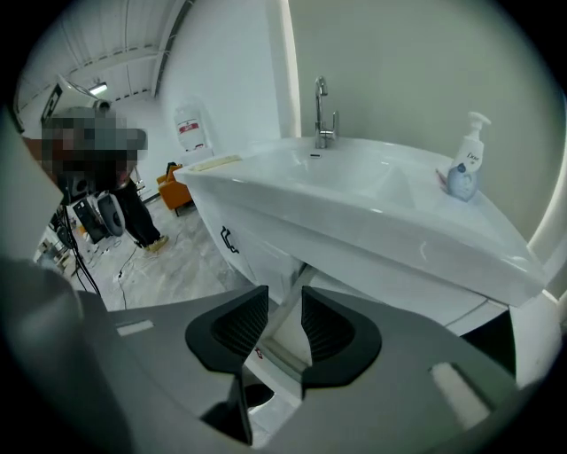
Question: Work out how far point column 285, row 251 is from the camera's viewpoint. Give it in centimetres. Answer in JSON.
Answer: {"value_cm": 26.7}

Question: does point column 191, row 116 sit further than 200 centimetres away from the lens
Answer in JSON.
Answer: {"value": false}

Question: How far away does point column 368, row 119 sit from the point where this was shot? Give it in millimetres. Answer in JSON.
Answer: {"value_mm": 454}

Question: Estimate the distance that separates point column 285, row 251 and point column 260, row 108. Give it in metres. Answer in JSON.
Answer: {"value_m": 0.779}

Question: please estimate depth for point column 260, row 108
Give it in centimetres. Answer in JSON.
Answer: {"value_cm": 60.5}

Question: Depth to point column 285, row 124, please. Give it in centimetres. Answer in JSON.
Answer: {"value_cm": 63.0}

